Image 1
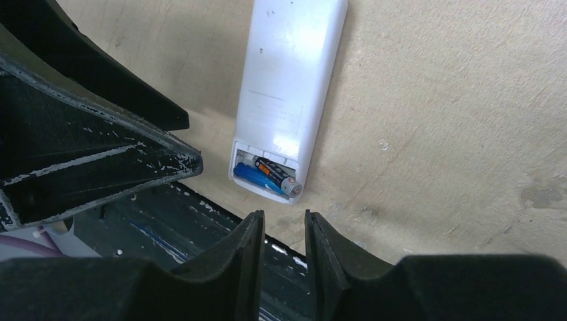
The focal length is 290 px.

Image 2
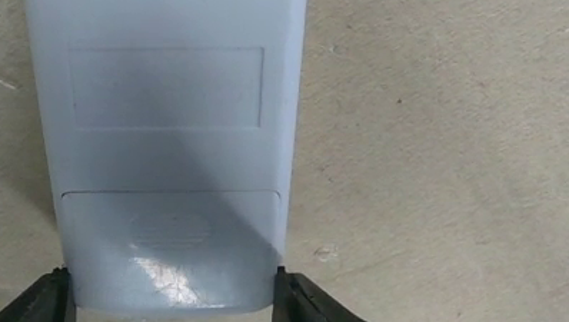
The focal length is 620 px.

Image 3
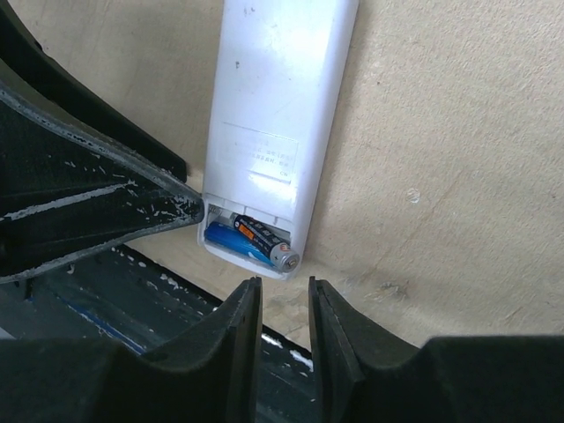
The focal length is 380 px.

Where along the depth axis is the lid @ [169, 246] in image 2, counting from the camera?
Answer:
approximately 14 cm
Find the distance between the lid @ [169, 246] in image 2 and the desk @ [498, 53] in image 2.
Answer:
approximately 9 cm
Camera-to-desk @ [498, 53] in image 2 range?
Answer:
approximately 15 cm
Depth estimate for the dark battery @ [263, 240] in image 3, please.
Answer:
approximately 17 cm
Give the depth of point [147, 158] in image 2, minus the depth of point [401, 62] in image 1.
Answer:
-3 cm
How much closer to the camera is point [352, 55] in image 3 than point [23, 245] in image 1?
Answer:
19 cm
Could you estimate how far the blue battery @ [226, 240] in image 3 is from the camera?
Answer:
approximately 19 cm
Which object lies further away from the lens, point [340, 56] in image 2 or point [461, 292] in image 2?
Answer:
point [461, 292] in image 2
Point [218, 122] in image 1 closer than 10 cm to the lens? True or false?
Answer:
false
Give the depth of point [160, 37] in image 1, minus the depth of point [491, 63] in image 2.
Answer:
7 cm
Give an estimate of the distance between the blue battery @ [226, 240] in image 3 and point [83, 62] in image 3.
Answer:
approximately 14 cm
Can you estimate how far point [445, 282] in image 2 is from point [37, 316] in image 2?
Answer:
approximately 12 cm
